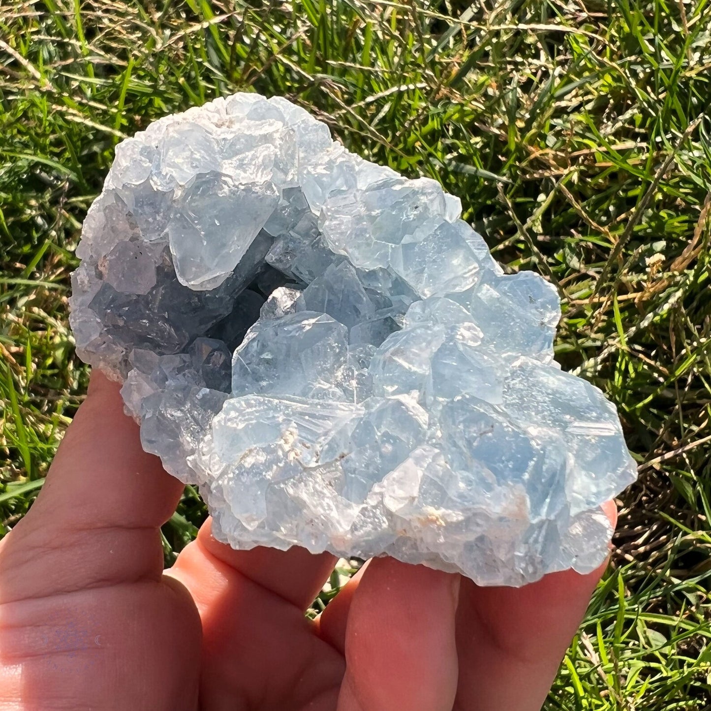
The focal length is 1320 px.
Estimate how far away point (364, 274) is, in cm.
21.3
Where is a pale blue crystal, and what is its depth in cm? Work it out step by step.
Location: (340, 353)
Endpoints: (105, 183), (604, 549)
Apparent span = sqrt((604 - 105)^2 + (549 - 183)^2) = 619 px
Physical span ≈ 9.6 cm
Distance = focal length * physical span / apparent span = 1320 * 9.6 / 619 = 20.5 cm
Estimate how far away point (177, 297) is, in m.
0.219
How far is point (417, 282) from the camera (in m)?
0.208
